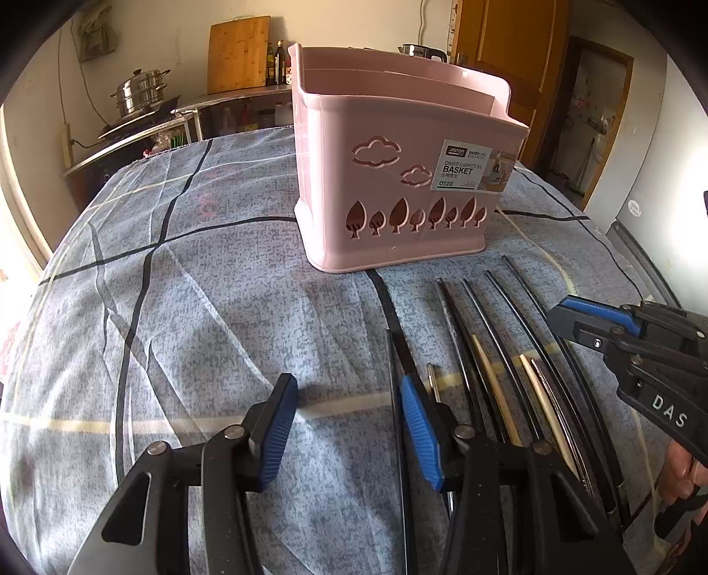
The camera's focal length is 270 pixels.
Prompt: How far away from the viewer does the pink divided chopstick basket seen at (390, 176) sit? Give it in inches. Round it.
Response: 5

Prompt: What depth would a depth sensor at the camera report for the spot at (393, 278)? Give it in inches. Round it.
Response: 7

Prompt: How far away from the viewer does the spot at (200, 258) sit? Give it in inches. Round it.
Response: 7

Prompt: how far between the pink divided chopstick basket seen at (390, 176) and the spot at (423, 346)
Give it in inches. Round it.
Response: 4

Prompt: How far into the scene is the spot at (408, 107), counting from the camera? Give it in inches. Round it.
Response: 4

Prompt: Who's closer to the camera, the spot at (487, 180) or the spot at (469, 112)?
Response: spot at (469, 112)

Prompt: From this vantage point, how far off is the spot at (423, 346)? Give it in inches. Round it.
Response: 6

